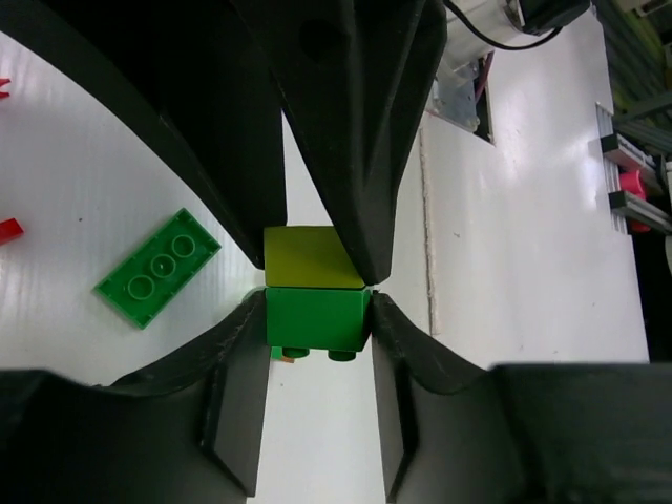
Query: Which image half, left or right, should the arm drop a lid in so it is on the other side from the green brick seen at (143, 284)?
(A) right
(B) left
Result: (A)
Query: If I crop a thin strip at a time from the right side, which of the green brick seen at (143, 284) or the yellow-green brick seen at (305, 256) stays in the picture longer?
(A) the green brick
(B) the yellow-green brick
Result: (A)
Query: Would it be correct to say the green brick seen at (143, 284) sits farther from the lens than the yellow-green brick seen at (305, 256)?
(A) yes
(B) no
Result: (A)
